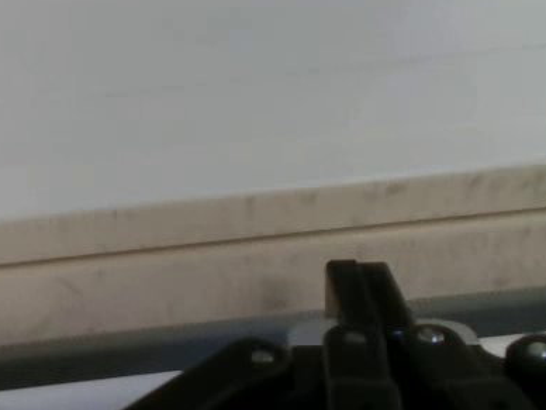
The surface at (497, 26) vs the surface at (425, 262), which is nearer the lens? -> the surface at (425, 262)
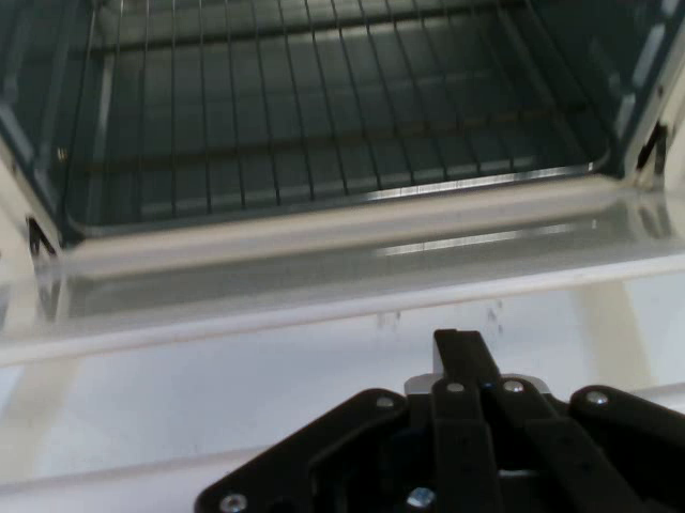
The black linkage at (460, 439) vs the surface at (429, 207), which is nearer the lens? -> the black linkage at (460, 439)
